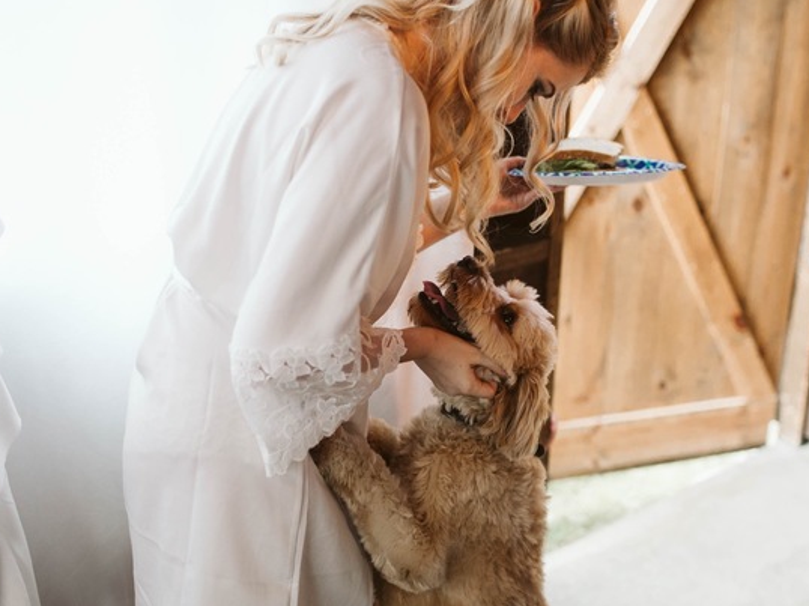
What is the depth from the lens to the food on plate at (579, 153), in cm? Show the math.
Opposite edges: (545, 156), (622, 152)
Real span across the view ≈ 17.1 cm
Span in the image = √((622 - 545)² + (156 - 152)²) = 77 px
Focal length ≈ 920 px
Distance = focal length · real span / span in the image = 920 · 17.1 / 77 = 204.3 cm
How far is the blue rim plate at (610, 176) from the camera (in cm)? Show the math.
Opposite edges: (539, 179), (683, 165)
Real span across the view ≈ 30.3 cm
Span in the image = √((683 - 539)² + (179 - 165)²) = 145 px
Distance = focal length · real span / span in the image = 920 · 30.3 / 145 = 192.2 cm
